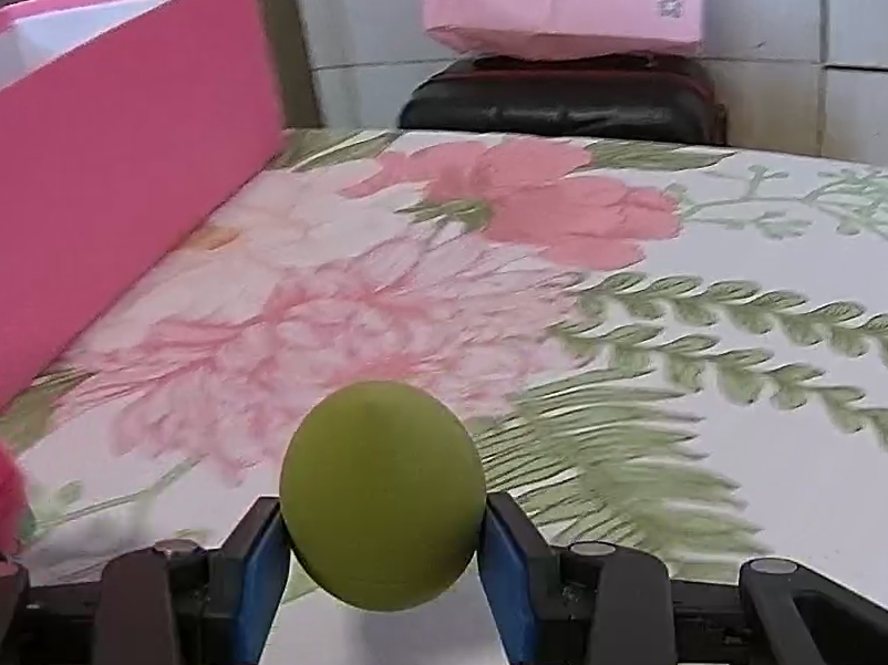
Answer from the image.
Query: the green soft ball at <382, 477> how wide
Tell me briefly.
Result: 33 mm wide.
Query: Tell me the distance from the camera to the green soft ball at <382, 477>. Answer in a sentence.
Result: The depth is 124 mm.
